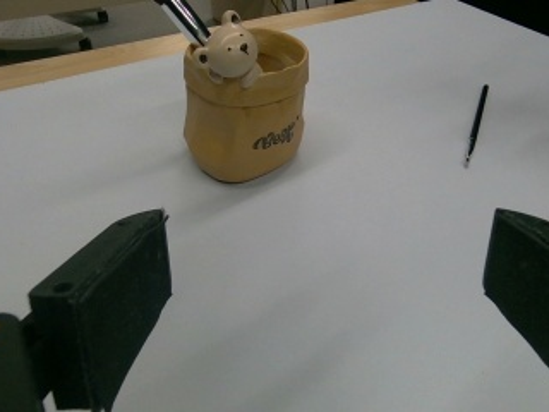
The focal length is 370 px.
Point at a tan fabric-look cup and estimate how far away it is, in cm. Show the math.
Pixel: (244, 122)
Edges: (187, 105), (302, 105)
Span in the image = 302 - 187 = 115 px
Real span: about 7.4 cm
Distance = focal length * real span / span in the image = 370 * 7.4 / 115 = 23.8 cm
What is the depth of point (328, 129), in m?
0.314
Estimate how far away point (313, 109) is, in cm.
33.5
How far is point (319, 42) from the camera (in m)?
0.441
